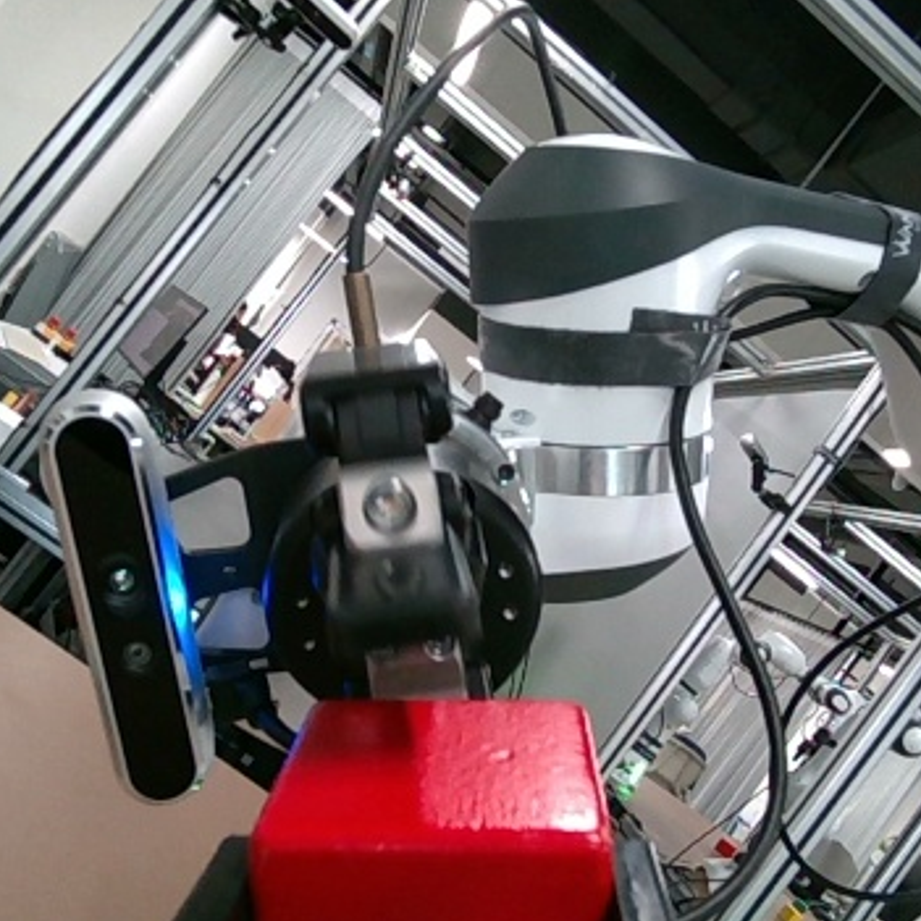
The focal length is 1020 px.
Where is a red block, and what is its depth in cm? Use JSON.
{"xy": [429, 843], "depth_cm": 14.0}
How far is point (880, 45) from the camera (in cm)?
126.3
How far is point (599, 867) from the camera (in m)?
0.141
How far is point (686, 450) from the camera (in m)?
0.395
